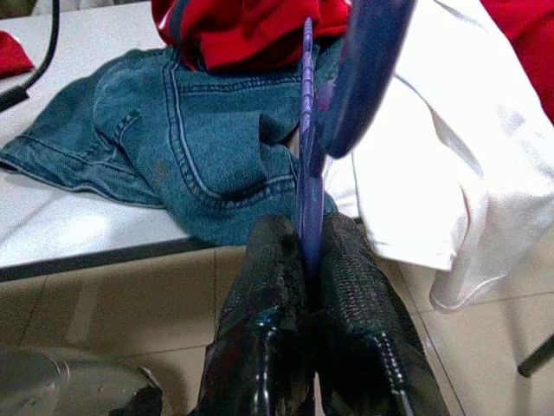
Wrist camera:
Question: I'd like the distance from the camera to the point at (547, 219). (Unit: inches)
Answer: Roughly 10.7 inches

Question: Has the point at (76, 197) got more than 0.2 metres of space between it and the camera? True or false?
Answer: True

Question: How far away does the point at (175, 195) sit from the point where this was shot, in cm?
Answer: Roughly 21.1 centimetres

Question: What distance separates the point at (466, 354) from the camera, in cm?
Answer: Roughly 84.5 centimetres

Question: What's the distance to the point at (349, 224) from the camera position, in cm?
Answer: Roughly 8.2 centimetres

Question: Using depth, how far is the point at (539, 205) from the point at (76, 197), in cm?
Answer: Roughly 36.4 centimetres

